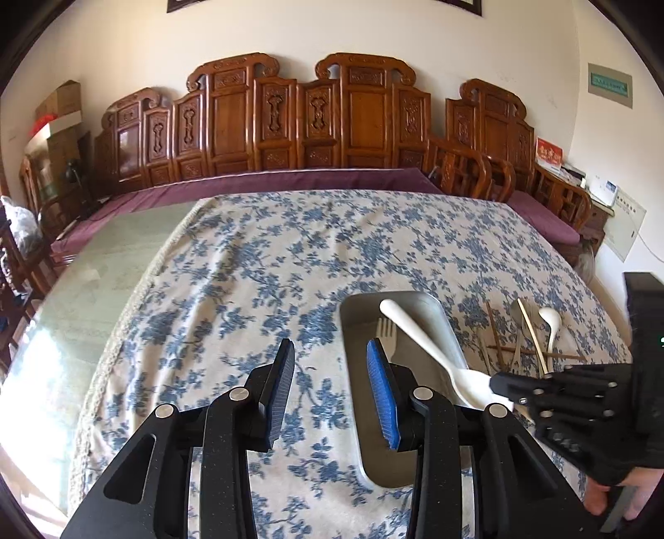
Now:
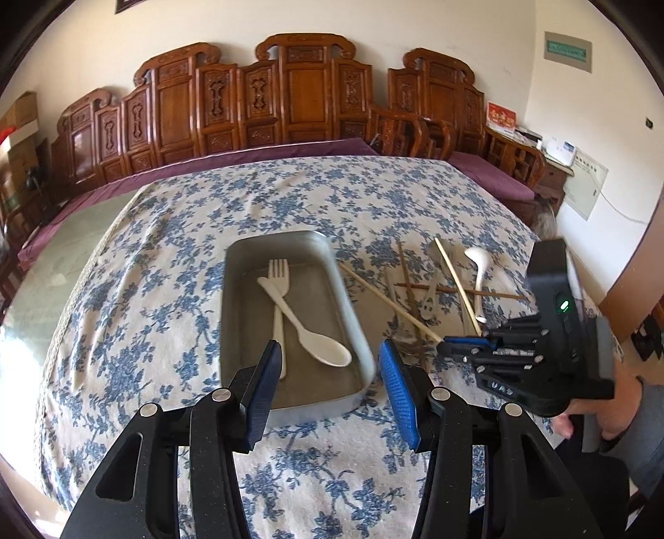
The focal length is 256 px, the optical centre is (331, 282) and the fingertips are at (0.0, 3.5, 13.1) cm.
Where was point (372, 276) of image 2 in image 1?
[468, 337]
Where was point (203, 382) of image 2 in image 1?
[311, 447]
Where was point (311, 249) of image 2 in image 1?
[419, 309]
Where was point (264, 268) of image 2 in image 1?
[368, 324]
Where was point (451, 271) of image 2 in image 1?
[531, 333]
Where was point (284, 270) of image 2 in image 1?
[392, 329]
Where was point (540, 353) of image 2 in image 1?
[610, 408]
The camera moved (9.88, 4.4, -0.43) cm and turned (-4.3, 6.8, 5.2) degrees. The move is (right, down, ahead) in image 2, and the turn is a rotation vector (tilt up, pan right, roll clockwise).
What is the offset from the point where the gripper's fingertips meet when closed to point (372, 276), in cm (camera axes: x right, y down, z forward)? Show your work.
Same point in image 1: (468, 337)
Lens distortion: too large to triangulate
Estimated depth ~ 33.6 cm
Right of the camera = (x - centre x) * depth / focal length = (372 - 331) * 33.6 / 256 = 5.4 cm
Down from the camera = (y - centre y) * depth / focal length = (276 - 282) * 33.6 / 256 = -0.8 cm
Offset = (right, down, depth) - fingertips = (5.4, -0.8, 33.6) - (0.0, 3.5, 13.1) = (5.4, -4.3, 20.5) cm
Would closing now pinch that exact spot? no
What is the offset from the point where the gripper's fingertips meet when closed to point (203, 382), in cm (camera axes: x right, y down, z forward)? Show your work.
Same point in image 1: (311, 447)
Lens distortion: too large to triangulate
Estimated depth ~ 22.0 cm
Right of the camera ~ -12.9 cm
Down from the camera ~ 10.0 cm
Offset = (right, down, depth) - fingertips = (-12.9, 10.0, 22.0) - (0.0, 3.5, 13.1) = (-12.9, 6.5, 8.9) cm
Would closing now pinch that exact spot? no
